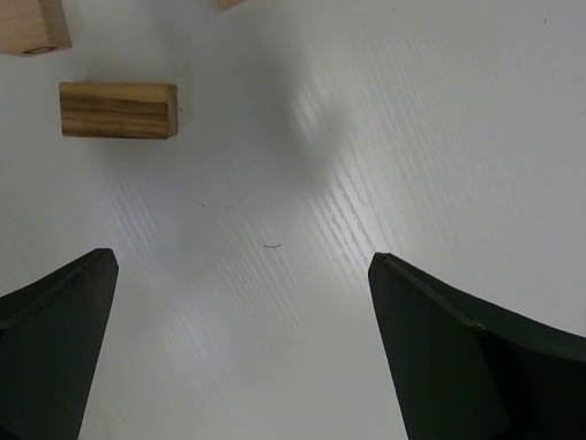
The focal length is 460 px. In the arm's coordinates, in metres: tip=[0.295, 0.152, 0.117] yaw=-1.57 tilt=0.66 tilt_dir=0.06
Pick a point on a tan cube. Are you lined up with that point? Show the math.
Tan cube: at (27, 14)
Where the gripper would land if lowered straight down: (250, 193)
Error right in the image ≈ -0.117 m
Error up in the image ≈ 0.101 m
Image right, in the arm's axes = (cos(yaw), sin(yaw)) = (cos(-1.57), sin(-1.57)) = (0.001, -1.000)
Image up, in the arm's axes = (-sin(yaw), cos(yaw)) = (1.000, 0.001)
Move = error right × image right + error up × image up = -0.117 × (0.001, -1.000) + 0.101 × (1.000, 0.001) = (0.101, 0.117) m
Target = tip + move = (0.295, 0.152) + (0.101, 0.117) = (0.396, 0.269) m
Length of the move = √(0.101² + 0.117²) = 0.155 m
Lined up (within 0.02 m)? 0.155 ≥ 0.02, so no
